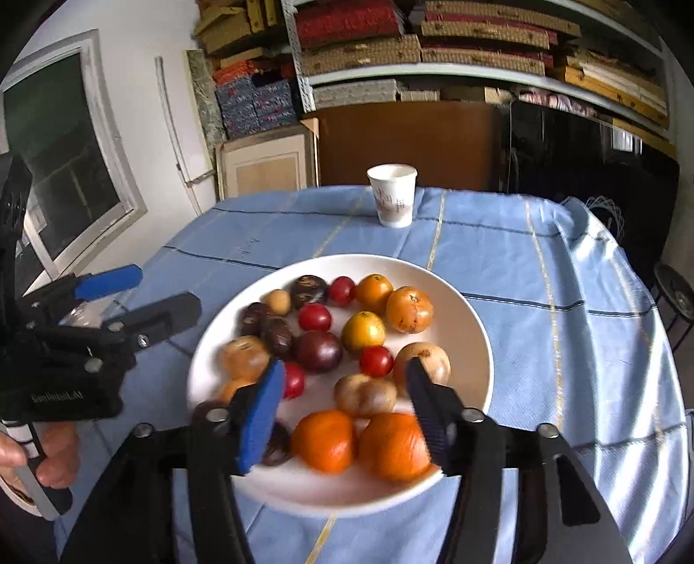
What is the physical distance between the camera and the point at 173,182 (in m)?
1.19

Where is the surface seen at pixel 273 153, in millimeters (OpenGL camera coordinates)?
(-368, 653, -1233)

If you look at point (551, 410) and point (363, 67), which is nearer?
point (551, 410)

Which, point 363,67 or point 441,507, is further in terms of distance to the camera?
point 363,67

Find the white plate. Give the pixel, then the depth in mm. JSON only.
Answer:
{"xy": [473, 320], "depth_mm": 213}

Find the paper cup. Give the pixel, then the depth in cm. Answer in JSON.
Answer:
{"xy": [392, 194], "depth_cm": 37.6}

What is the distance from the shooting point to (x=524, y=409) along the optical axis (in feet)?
0.56

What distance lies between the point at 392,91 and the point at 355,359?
1212 millimetres

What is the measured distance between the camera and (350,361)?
9.05 inches

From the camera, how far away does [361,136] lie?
3.619ft

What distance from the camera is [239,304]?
0.897 ft

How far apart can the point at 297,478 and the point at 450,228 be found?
38.0 centimetres

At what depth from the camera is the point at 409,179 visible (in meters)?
0.36

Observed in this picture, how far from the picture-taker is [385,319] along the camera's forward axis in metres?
0.26

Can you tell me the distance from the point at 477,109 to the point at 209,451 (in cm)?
123.3

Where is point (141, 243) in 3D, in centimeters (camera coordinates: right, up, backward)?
(-104.8, 21.0, -108.5)

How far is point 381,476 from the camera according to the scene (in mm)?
130

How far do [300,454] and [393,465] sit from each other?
0.198 feet

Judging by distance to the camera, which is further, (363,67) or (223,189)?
(223,189)
